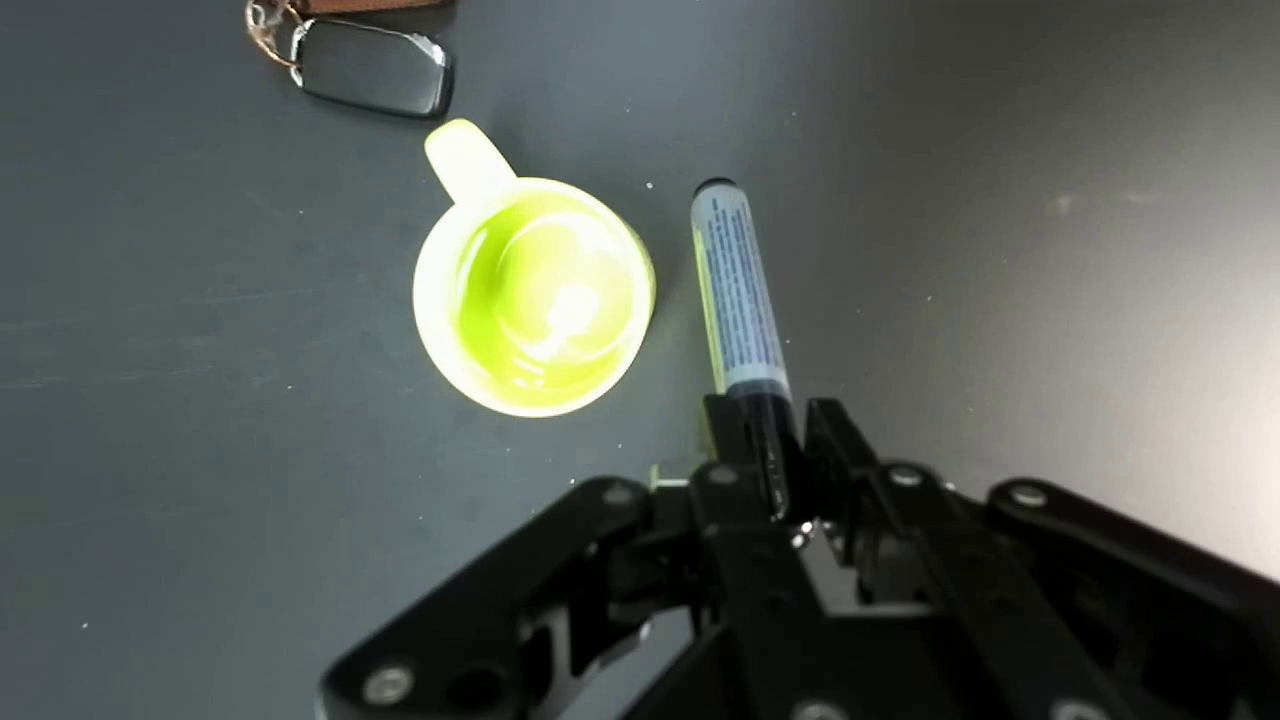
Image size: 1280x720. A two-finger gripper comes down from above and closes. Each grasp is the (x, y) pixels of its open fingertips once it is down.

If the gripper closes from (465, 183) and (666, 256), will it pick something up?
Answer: Yes

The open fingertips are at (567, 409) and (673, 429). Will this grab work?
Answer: No

